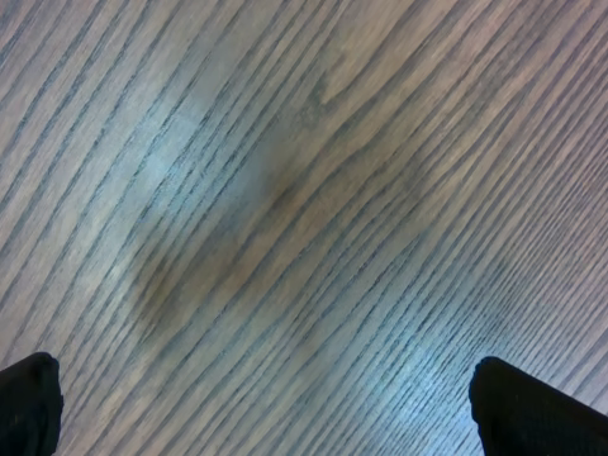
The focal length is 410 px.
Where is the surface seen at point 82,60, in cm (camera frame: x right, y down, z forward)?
(-8.6, -6.5, 15.3)

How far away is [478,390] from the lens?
9.6cm

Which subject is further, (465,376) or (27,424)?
(465,376)

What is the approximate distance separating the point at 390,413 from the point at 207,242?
0.365 ft

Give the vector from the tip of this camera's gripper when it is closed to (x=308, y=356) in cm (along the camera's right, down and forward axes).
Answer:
(0.9, 2.1, 8.4)

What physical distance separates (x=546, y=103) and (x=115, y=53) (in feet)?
0.574

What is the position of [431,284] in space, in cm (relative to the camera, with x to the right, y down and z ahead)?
(5.4, 2.4, 18.0)

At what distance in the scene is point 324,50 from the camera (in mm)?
163

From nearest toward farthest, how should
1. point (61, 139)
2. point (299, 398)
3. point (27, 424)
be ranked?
point (27, 424)
point (61, 139)
point (299, 398)

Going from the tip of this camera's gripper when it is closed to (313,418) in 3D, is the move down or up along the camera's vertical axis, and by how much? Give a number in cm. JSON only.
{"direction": "down", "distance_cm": 5.0}

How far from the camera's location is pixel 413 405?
187 millimetres

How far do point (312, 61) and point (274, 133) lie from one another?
0.032 m

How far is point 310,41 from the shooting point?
0.530 feet

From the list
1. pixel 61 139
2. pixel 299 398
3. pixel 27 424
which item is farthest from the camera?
pixel 299 398

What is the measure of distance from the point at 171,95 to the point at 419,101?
0.099 m

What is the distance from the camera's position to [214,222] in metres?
0.166

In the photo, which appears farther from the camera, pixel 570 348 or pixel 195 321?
pixel 570 348

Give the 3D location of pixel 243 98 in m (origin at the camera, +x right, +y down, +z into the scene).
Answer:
(-0.024, -0.052, 0.161)

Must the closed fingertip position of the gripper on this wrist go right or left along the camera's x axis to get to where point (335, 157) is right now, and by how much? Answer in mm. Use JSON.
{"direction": "right", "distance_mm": 19}

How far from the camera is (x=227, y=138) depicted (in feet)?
0.534

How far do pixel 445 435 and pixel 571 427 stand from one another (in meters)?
0.139

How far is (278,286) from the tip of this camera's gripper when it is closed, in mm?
79

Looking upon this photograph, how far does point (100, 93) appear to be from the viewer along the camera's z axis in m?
0.155

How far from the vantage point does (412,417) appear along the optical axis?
0.614 ft

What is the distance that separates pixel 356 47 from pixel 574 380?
176mm

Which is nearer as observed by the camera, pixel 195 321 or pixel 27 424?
pixel 27 424

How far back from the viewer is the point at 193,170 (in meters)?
0.163
